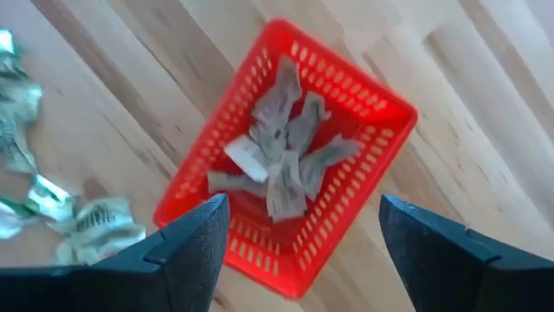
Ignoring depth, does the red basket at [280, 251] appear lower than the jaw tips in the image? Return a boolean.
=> True.
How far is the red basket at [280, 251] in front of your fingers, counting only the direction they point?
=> Projected onto the approach axis, the distance from the fingertips to the red basket at [280, 251] comes to 9.3 cm.
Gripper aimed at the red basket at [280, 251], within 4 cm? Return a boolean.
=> False
